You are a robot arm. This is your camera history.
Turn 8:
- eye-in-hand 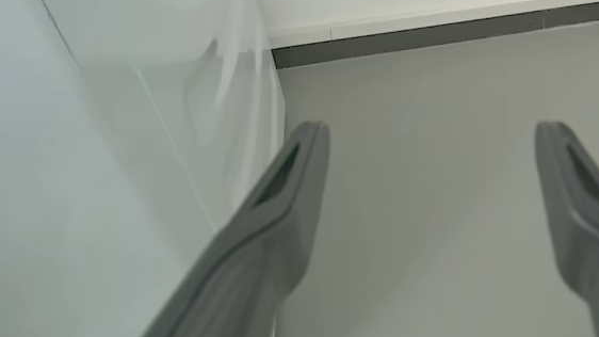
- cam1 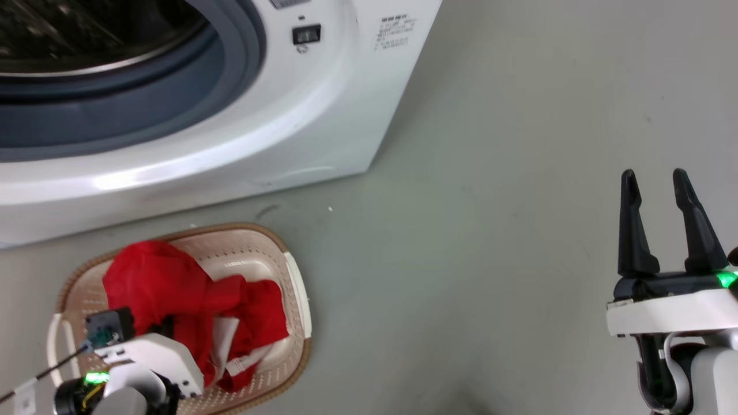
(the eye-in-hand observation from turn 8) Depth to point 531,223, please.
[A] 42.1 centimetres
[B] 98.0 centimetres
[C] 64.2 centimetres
C
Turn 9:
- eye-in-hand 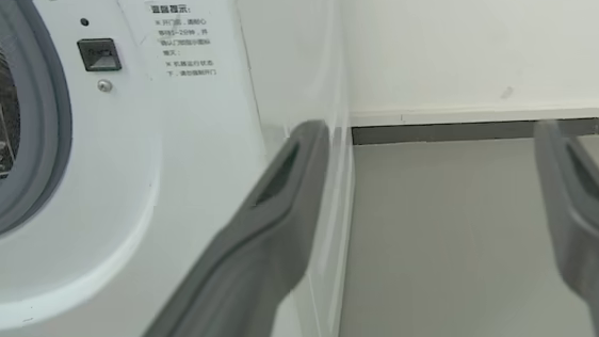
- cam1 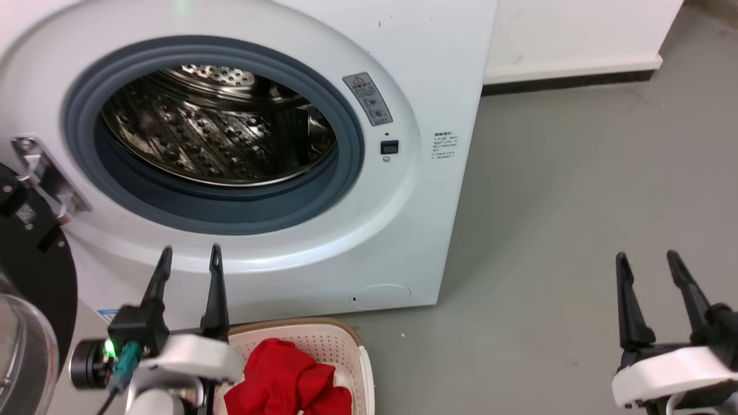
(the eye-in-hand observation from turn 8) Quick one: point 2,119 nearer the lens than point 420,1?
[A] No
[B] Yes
B
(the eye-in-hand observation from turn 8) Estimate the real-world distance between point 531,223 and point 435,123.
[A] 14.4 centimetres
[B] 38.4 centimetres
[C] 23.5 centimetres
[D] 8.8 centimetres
C
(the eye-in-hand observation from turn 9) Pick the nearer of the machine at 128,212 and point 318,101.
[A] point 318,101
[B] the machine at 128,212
B
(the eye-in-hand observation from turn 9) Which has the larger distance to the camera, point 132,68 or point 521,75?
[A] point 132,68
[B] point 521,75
B
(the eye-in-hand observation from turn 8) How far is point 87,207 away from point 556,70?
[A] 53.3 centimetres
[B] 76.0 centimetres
B
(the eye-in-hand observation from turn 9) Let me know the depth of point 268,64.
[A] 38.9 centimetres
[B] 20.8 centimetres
A
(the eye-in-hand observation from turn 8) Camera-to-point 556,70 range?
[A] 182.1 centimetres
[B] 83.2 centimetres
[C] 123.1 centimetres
B
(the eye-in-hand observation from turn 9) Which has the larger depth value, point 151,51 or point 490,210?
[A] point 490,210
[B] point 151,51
A
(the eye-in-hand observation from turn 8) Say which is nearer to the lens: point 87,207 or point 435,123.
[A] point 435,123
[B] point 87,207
B
